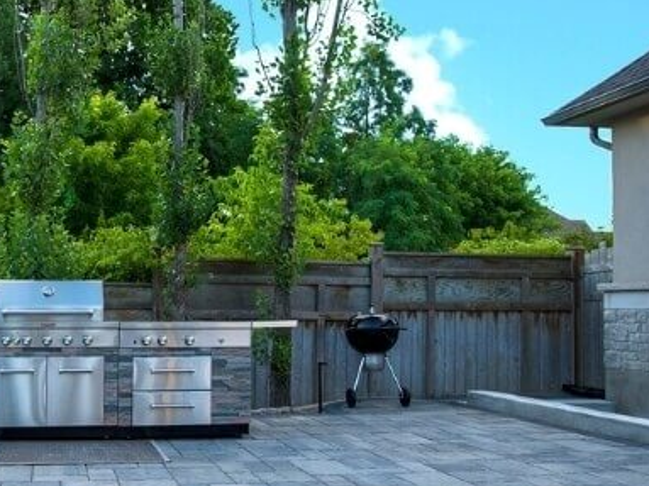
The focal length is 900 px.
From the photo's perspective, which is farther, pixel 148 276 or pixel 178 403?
pixel 148 276

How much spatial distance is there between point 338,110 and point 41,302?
3183 mm

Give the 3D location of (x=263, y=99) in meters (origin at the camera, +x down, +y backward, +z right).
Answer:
(-1.24, -7.79, -0.54)

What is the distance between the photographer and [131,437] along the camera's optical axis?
6150 mm

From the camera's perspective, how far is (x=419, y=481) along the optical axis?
15.9 ft

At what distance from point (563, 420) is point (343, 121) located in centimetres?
320

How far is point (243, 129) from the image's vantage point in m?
16.1

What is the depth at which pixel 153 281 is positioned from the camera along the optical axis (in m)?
7.64

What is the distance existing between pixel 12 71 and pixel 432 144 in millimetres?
14361

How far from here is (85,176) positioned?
39.0 feet

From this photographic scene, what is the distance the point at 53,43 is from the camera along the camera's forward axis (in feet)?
22.8

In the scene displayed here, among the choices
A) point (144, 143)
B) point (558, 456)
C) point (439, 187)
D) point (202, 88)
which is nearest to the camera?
point (558, 456)

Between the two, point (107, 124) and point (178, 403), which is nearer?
point (178, 403)

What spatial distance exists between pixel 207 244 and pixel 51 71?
2.54m

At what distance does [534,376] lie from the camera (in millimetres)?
8939

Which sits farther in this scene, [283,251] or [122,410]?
[283,251]

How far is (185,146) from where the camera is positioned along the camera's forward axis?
741 centimetres

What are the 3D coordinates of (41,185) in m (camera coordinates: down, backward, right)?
(-0.46, -6.87, -2.24)

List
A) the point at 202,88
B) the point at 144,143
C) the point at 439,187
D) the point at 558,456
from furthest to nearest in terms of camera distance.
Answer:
the point at 439,187
the point at 144,143
the point at 202,88
the point at 558,456

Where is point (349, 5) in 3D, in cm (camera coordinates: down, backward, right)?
(-201, -781, 19)

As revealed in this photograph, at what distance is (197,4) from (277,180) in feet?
5.52

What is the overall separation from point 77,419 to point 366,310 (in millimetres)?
3306

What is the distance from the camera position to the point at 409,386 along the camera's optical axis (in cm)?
857
